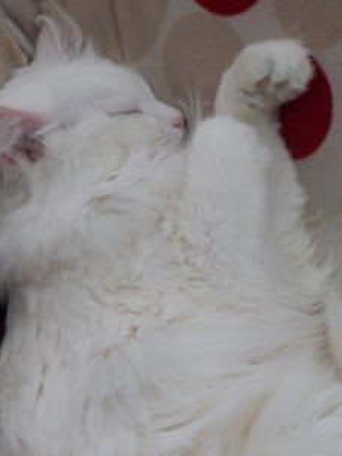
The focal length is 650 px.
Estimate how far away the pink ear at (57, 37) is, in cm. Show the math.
Endpoints: (58, 13), (58, 62)
True span ≈ 3.8 cm
Span in pixels = 62 − 13 = 49 px
Depth = focal length × true span / span in pixels = 650 × 3.8 / 49 = 50.4 cm
